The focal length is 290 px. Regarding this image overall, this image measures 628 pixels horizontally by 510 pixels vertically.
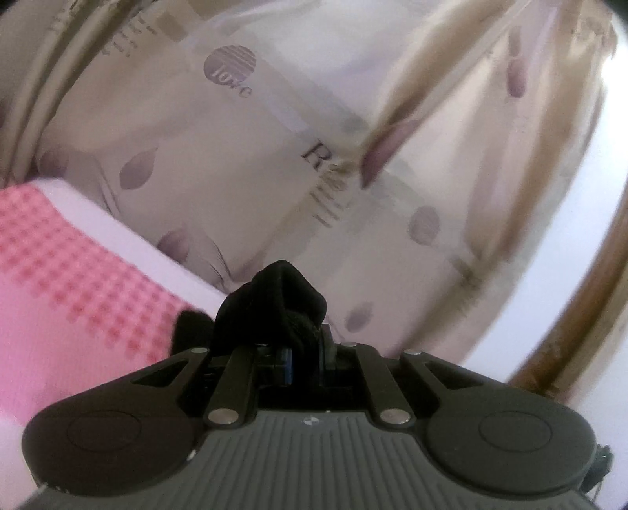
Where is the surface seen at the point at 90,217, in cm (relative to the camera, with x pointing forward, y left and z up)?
(36.5, 34.9, 6.7)

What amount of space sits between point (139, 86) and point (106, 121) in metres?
0.077

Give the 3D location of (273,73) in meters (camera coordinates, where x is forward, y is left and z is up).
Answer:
(0.385, 0.057, 0.288)

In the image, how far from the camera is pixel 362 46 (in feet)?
1.266

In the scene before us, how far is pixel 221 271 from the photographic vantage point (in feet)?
1.653

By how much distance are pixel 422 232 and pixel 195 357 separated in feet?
1.752

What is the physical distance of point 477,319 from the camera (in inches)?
26.24

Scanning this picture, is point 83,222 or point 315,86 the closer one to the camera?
point 83,222

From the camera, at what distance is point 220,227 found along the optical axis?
0.475m

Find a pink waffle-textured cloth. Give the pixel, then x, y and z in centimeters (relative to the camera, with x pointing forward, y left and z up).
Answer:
(74, 270), at (26.8, 28.5, -1.4)

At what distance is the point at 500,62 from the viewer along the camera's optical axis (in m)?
0.428

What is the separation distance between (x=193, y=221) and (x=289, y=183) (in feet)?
0.569

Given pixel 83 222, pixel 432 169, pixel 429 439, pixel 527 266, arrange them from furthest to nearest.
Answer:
pixel 527 266, pixel 432 169, pixel 83 222, pixel 429 439

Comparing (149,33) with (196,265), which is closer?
(149,33)

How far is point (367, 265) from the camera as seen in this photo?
55.2 centimetres

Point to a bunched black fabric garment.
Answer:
(274, 302)

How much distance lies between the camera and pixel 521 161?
1.712 ft

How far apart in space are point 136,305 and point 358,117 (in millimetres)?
434

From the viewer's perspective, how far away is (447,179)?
506mm
